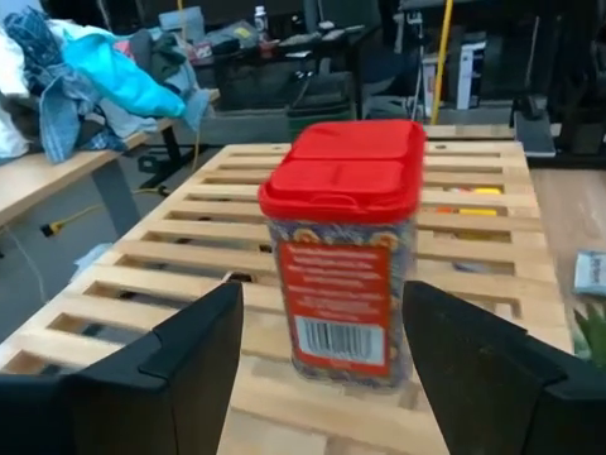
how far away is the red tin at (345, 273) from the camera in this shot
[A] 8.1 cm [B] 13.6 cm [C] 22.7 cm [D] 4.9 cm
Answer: [B]
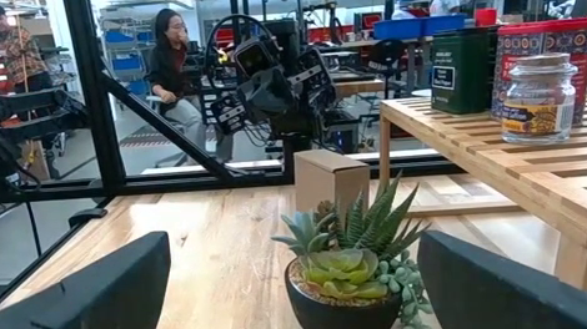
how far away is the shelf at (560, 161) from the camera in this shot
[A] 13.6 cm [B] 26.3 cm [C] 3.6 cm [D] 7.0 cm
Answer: [B]
